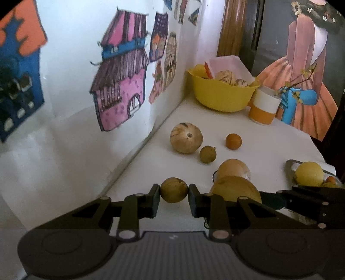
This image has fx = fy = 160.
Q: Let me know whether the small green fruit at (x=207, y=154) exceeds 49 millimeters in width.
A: No
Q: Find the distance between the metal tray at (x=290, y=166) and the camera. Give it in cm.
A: ~25.6 centimeters
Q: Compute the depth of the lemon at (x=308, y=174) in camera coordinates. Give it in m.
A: ~0.197 meters
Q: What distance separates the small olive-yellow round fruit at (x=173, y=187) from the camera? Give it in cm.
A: ~14.2 centimeters
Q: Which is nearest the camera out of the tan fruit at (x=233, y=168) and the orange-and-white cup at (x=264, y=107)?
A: The tan fruit
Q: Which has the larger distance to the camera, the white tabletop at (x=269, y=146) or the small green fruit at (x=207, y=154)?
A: The white tabletop
